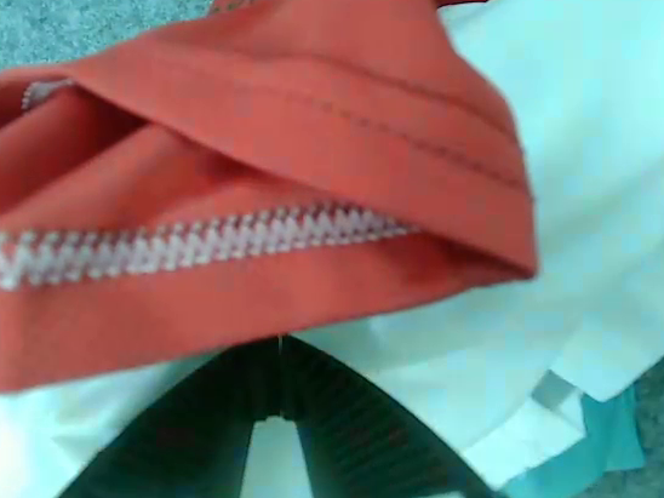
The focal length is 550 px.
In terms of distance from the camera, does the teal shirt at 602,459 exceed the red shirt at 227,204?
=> Yep.
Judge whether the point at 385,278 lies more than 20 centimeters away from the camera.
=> Nope.
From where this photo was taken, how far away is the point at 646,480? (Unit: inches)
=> 8.1
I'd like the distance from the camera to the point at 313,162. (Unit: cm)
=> 7.3
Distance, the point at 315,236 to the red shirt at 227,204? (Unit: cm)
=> 1.3
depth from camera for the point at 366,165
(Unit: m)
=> 0.073
